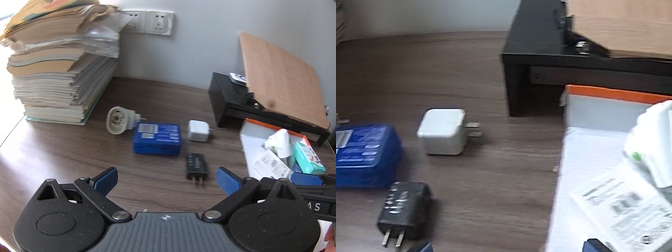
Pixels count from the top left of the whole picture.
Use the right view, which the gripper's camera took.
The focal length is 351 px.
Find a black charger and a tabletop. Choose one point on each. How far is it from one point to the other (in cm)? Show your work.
Black charger: at (405, 205), depth ≈ 27.1 cm
Tabletop: at (486, 201), depth ≈ 29.4 cm
Offset in the image plane ≈ 6.4 cm
Depth offset = 29.4 - 27.1 = 2.3 cm
Total distance = sqrt(offset in the image plane^2 + depth offset^2) = sqrt(6.4^2 + 2.3^2) = 6.8 cm
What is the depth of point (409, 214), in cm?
26.4
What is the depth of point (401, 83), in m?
0.43
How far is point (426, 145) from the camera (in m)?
0.33
